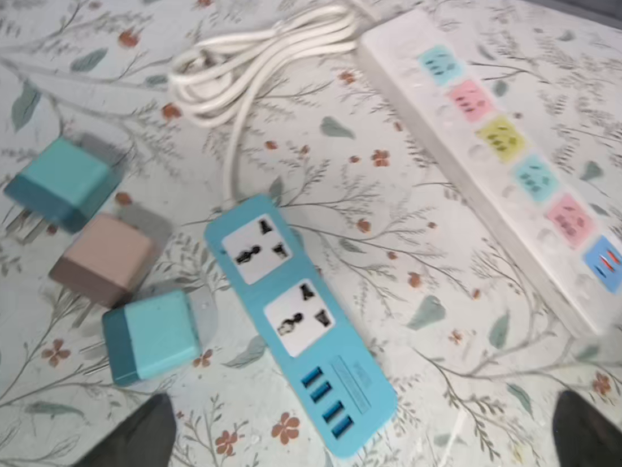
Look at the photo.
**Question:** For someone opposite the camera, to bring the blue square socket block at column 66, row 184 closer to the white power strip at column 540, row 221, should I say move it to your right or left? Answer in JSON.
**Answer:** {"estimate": "left"}

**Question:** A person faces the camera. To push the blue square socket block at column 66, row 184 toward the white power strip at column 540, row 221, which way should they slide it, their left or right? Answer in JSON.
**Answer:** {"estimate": "left"}

